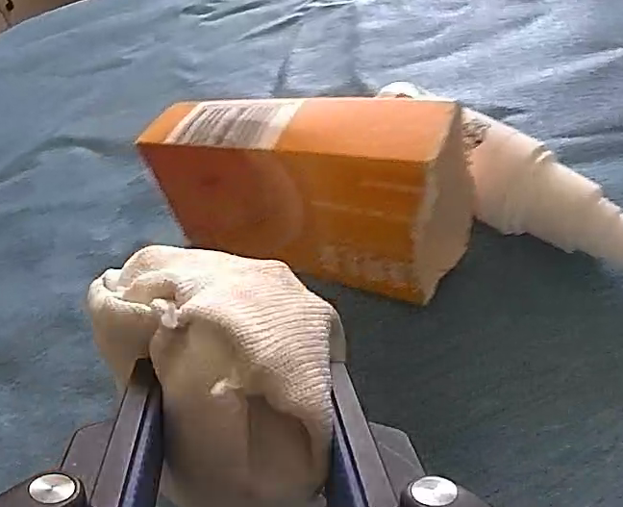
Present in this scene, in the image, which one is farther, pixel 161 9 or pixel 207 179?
pixel 161 9

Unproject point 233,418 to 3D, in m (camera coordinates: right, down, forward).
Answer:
(-0.013, 0.028, 0.098)

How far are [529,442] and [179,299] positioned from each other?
0.09 m

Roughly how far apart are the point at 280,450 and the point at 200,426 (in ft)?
0.05

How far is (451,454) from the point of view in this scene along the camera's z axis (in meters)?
0.14

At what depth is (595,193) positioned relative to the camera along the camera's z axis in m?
0.15

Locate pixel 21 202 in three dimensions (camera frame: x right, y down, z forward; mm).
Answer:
(-147, -25, 274)

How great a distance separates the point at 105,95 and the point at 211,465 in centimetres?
27.3

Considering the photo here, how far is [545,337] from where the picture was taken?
0.502ft

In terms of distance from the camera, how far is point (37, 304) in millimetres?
221

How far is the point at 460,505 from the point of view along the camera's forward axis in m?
0.08

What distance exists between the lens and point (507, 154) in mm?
162

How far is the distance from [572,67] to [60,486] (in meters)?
0.23

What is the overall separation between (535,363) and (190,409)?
95 millimetres

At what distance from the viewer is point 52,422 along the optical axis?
7.10 inches

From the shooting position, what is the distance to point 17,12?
3.961 ft

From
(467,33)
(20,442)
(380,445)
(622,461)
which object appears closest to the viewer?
(380,445)

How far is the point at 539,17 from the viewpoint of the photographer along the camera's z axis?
0.24 metres

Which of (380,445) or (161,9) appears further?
(161,9)

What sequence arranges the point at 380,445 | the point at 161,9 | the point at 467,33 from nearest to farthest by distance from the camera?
the point at 380,445 → the point at 467,33 → the point at 161,9

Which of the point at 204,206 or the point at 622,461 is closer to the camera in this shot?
the point at 622,461

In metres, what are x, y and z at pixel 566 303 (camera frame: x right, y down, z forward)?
(0.073, 0.015, 0.157)

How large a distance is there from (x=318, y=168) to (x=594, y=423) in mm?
100
